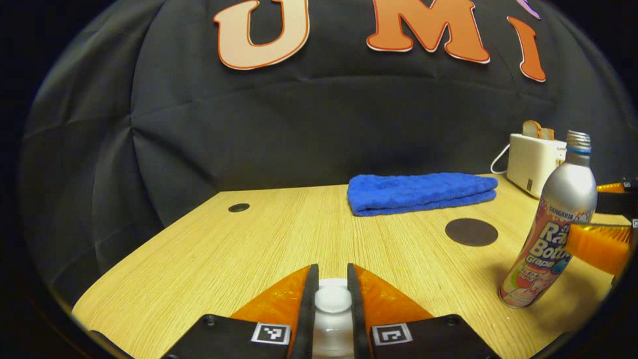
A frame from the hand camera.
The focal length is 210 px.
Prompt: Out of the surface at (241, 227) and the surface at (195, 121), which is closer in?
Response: surface at (241, 227)

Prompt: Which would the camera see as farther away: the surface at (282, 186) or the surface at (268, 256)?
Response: surface at (282, 186)

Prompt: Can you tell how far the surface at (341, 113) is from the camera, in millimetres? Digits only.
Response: 501

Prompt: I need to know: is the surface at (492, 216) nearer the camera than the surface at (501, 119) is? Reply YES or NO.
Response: YES

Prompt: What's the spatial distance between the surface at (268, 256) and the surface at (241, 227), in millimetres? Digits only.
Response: 142

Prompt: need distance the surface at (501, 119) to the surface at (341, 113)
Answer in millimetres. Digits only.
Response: 490

